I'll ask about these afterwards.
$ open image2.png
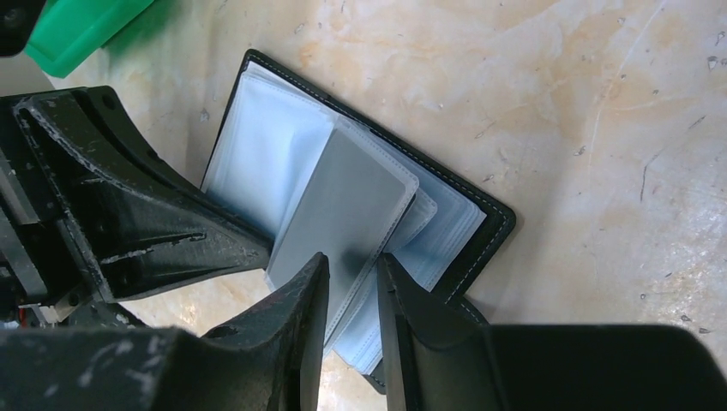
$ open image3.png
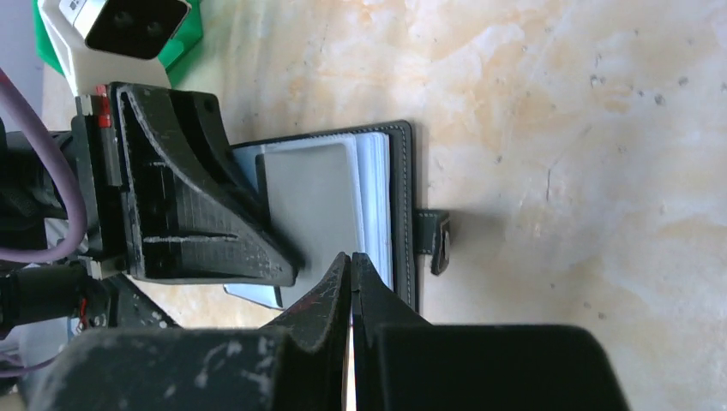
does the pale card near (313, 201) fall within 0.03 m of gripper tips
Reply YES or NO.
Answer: NO
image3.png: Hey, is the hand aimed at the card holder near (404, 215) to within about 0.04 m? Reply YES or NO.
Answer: YES
